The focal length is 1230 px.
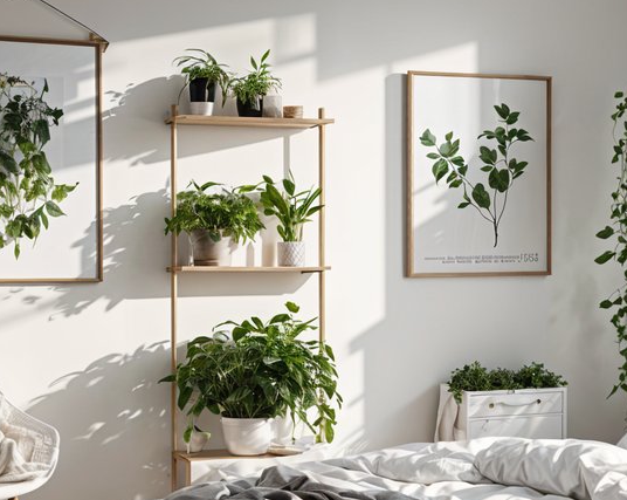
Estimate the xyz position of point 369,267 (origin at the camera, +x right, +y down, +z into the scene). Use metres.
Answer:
(0.24, 0.08, 5.29)

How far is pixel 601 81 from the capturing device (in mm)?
5588

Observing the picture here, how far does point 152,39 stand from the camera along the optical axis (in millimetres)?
5132

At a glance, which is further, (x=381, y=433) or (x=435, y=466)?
(x=381, y=433)

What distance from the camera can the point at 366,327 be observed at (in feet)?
17.3

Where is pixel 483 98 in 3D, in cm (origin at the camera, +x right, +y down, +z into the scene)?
(74, -66, 542)

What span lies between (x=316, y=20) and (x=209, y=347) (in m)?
1.44

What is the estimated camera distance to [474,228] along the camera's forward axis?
5391 millimetres

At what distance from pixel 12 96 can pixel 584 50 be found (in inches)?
97.0

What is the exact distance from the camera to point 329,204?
5254 mm

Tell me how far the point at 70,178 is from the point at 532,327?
2073 mm

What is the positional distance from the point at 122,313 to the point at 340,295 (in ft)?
2.97

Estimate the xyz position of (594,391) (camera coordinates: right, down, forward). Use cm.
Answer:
(128, 64, 553)

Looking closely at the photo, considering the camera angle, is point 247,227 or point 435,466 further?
point 247,227

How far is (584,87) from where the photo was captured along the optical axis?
18.3 ft

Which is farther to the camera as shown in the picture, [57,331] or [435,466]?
[57,331]

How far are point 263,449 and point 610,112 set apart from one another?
2.24 m

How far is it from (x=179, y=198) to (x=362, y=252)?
0.80m

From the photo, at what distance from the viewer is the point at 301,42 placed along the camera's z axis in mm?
5261

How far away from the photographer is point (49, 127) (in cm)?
501

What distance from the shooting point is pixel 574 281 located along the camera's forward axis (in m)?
5.52
